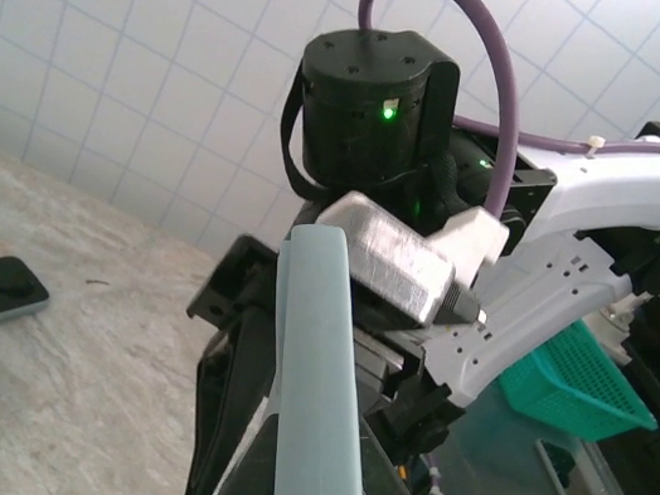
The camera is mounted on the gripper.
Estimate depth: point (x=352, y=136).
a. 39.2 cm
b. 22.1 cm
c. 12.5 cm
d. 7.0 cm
b.
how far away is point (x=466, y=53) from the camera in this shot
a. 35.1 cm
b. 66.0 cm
b.
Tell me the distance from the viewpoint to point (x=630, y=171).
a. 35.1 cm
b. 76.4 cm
a.
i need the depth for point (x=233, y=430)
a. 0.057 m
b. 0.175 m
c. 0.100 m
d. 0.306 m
b.
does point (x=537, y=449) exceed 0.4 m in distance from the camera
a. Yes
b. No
a.
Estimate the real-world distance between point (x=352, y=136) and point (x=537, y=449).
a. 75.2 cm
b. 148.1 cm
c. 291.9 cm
a.
